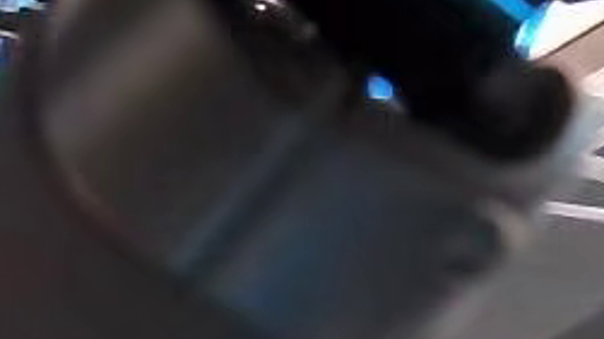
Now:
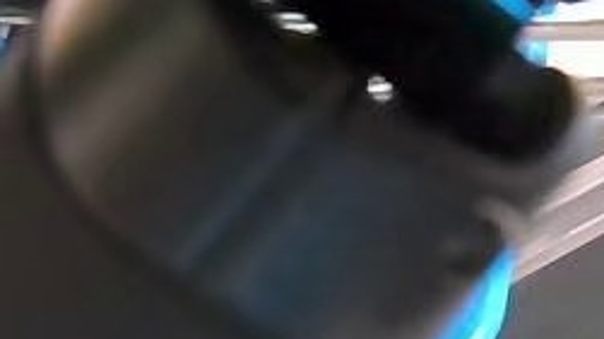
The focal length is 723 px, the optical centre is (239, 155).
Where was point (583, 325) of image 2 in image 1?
[600, 237]
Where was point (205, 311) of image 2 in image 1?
on the gripper
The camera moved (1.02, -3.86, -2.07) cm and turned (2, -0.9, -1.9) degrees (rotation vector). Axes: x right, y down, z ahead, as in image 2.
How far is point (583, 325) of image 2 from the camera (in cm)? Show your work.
Match in image 1: (600, 237)
Lens distortion: small
With the camera's turn undone = (600, 237) rotated by (-2, 0.9, 1.9) degrees = (613, 276)
Parallax in y = 276 - 325 = -49 px
Pixels from centre = 276 - 155 = 121 px
Depth = (focal length * move down - pixels from centre * move ahead) / parallax = (723 * (-3.86) - 121 * (-2.07)) / (-49) = (-2790.78 - (-250.47)) / (-49) = -2540.31 / (-49) = 51.8 cm
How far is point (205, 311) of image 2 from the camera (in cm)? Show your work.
Match in image 1: it moves with the camera, so can't triangulate
Depth by eye ≈ 4.9 cm
